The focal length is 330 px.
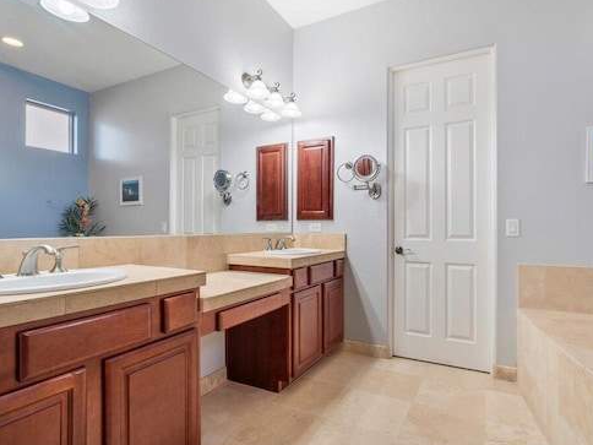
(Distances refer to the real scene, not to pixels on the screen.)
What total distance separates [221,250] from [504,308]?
2.07m

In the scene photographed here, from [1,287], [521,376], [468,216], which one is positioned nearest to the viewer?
[1,287]

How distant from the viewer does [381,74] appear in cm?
275

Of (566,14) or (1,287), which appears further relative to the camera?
(566,14)

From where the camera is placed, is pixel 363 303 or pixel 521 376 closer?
pixel 521 376

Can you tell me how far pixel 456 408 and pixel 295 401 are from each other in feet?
3.22

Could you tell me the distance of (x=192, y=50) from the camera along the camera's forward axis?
7.08ft

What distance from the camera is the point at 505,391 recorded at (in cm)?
211

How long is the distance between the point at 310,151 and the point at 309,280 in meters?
1.27

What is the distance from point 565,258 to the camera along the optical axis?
2.08 m

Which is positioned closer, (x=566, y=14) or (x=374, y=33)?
(x=566, y=14)

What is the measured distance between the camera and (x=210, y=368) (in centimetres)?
224

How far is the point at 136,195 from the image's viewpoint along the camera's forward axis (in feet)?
5.99

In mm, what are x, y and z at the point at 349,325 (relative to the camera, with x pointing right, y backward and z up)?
(481, -2852, -913)

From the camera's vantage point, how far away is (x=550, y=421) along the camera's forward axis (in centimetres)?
157

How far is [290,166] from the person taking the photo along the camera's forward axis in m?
3.12

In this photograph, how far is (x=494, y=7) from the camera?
7.62ft

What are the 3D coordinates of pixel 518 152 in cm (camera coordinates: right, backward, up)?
(157, -222, 49)

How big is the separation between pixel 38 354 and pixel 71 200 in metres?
0.85

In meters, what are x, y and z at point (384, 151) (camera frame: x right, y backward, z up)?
(0.75, -2.73, 0.60)

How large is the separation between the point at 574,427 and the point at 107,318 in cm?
192

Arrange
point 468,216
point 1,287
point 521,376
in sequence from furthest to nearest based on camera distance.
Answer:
1. point 468,216
2. point 521,376
3. point 1,287

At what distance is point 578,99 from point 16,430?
3.15 m
